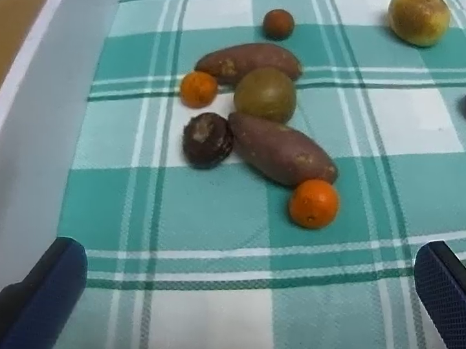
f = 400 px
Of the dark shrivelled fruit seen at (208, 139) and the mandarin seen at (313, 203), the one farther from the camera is the dark shrivelled fruit.
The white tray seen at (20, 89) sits 0.227 metres from the camera.
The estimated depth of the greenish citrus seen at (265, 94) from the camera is 0.295 metres.
